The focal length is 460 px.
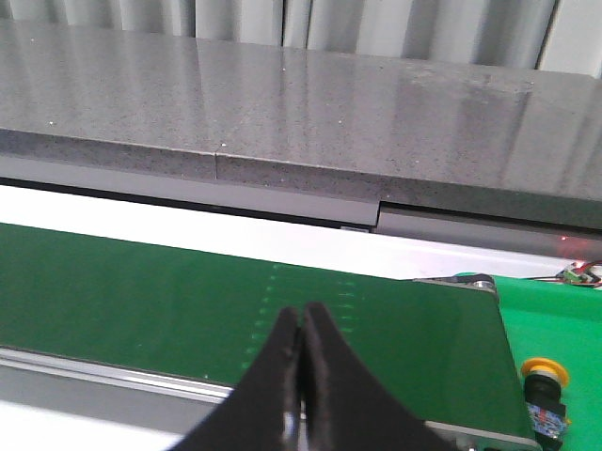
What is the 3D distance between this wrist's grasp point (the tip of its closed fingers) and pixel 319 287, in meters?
0.317

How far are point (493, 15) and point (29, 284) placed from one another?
1.119 metres

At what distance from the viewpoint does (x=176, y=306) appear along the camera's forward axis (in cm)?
40.4

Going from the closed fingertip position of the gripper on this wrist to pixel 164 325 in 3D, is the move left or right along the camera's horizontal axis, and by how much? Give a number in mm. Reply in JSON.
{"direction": "left", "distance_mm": 114}

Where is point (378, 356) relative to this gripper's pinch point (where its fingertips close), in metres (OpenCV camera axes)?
(0.061, 0.081, 0.253)

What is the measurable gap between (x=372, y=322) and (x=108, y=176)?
1.472ft

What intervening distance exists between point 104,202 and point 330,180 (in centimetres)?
32.6

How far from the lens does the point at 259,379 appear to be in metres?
0.080

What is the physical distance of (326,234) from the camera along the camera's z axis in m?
0.632

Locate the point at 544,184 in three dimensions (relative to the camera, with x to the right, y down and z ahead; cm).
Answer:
(30.5, -3.7, 57.9)

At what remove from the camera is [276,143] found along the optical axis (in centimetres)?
64.5

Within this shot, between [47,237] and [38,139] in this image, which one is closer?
[47,237]

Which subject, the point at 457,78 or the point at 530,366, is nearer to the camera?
the point at 530,366

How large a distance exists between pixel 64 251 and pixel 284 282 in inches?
8.64

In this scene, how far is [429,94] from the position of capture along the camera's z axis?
868mm

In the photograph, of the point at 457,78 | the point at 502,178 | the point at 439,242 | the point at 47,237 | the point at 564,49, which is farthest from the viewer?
the point at 564,49

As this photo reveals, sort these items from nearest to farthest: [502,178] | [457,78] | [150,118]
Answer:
[502,178]
[150,118]
[457,78]

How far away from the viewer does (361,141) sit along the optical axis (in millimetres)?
667

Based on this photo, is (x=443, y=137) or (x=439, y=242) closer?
(x=439, y=242)

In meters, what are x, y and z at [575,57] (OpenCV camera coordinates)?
(0.628, -0.356, 1.058)

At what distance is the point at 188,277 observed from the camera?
43.5 cm

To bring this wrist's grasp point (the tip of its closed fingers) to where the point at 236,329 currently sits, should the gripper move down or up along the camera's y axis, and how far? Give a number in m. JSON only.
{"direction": "down", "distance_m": 0.063}

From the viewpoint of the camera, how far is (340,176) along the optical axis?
0.592 metres

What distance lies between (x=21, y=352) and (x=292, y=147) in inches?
15.67

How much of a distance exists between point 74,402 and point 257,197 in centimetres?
33.6

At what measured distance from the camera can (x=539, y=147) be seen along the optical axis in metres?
0.678

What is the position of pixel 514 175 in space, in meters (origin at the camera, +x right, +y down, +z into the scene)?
(0.276, -0.051, 0.597)
